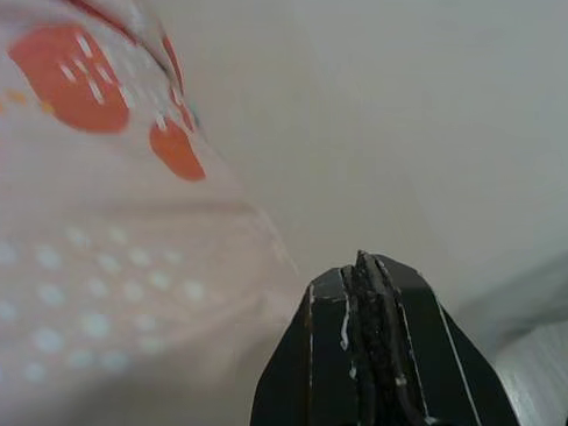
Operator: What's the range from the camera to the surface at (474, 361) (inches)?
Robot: 2.6
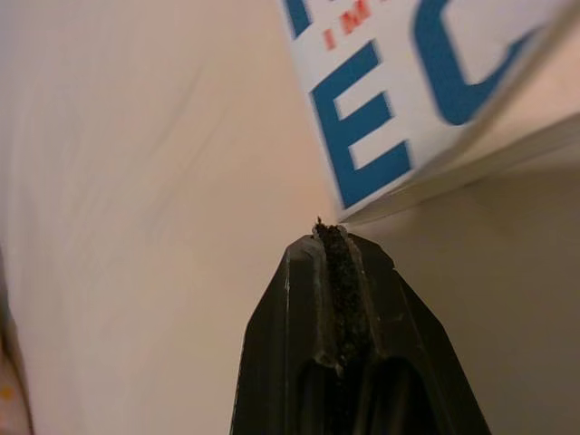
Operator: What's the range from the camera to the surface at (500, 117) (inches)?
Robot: 2.8
